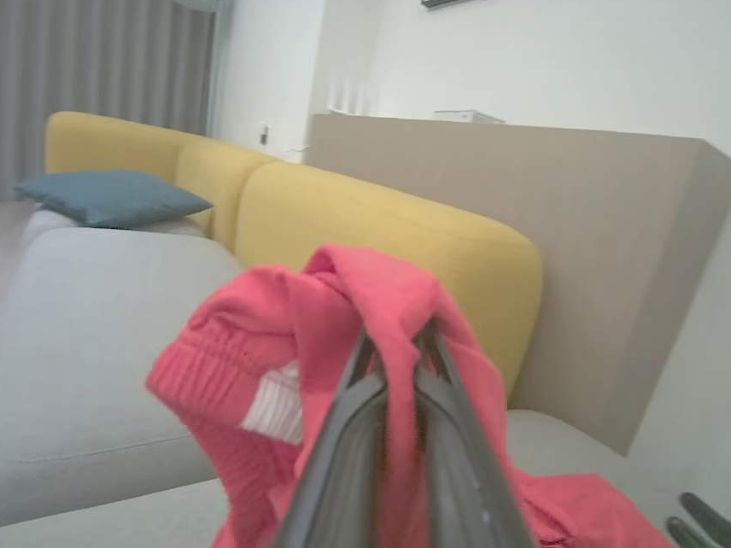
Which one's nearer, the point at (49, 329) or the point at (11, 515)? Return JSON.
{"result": "point at (11, 515)"}
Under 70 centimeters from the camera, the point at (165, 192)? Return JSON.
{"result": false}
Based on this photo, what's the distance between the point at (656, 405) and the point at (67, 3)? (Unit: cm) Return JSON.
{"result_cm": 384.5}
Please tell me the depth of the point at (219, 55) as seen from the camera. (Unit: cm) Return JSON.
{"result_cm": 311.1}
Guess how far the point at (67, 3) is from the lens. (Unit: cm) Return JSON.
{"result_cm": 281.5}
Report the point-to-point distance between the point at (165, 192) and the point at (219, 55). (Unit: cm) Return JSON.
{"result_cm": 197.7}
